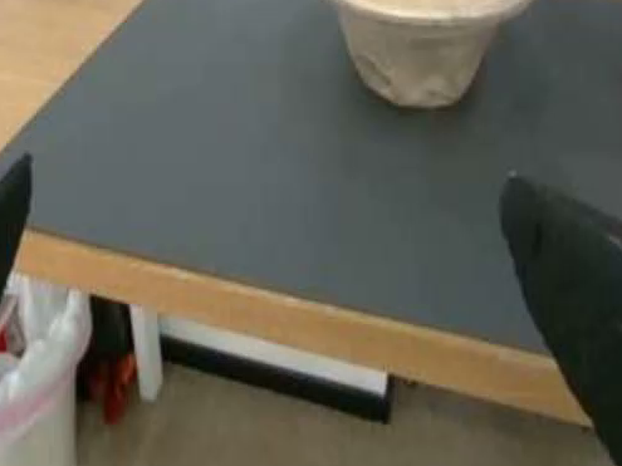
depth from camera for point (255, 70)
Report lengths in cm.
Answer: 46.1 centimetres
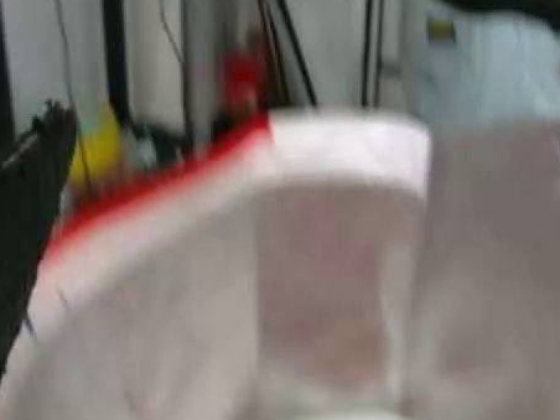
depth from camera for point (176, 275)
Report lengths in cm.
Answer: 30.4 centimetres
